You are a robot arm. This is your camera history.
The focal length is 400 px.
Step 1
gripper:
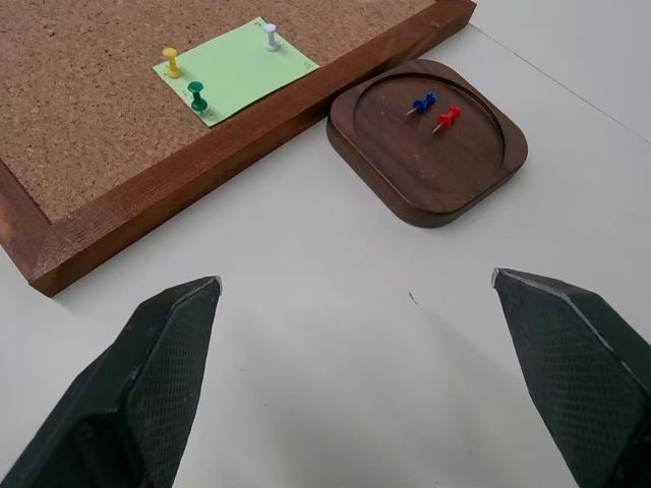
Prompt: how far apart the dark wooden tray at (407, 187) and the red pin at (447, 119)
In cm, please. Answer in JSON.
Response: {"answer_cm": 5.0}

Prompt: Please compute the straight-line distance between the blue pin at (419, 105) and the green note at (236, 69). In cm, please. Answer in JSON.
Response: {"answer_cm": 9.9}

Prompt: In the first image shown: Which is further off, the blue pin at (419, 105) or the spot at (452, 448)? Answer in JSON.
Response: {"answer": "blue pin at (419, 105)"}

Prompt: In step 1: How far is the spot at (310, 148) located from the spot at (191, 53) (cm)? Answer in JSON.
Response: {"answer_cm": 8.3}

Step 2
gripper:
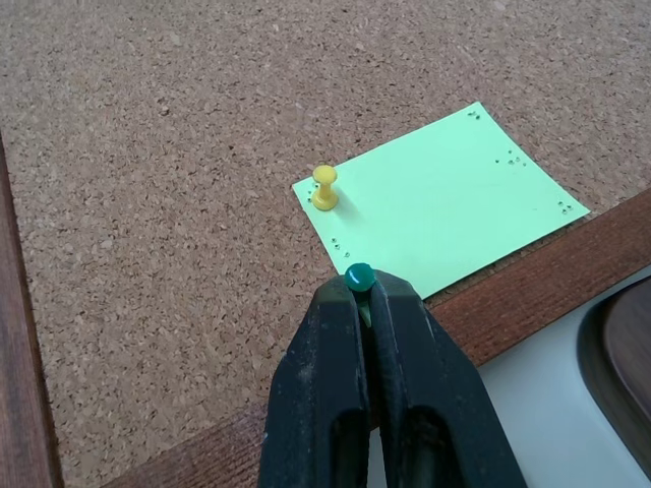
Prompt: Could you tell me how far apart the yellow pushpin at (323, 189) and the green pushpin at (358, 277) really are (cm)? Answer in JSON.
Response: {"answer_cm": 3.3}

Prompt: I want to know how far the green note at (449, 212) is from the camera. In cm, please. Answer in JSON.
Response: {"answer_cm": 12.0}

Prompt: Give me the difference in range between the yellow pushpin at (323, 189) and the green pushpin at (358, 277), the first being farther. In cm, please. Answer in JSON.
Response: {"answer_cm": 2.2}

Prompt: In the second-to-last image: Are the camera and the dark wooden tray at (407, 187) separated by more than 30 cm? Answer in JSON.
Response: {"answer": false}

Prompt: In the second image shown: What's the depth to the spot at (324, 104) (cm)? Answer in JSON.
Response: {"answer_cm": 14.3}

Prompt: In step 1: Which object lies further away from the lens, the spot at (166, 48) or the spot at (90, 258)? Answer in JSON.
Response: {"answer": "spot at (166, 48)"}

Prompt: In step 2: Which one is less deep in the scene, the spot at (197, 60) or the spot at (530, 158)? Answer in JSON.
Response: {"answer": "spot at (530, 158)"}

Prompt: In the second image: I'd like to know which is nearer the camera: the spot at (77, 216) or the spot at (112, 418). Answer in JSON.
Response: {"answer": "spot at (112, 418)"}

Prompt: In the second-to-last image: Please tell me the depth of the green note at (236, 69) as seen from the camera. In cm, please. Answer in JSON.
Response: {"answer_cm": 21.1}

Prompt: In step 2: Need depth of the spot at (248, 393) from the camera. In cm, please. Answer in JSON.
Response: {"answer_cm": 9.8}

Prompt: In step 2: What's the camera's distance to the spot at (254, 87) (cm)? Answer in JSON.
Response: {"answer_cm": 14.7}

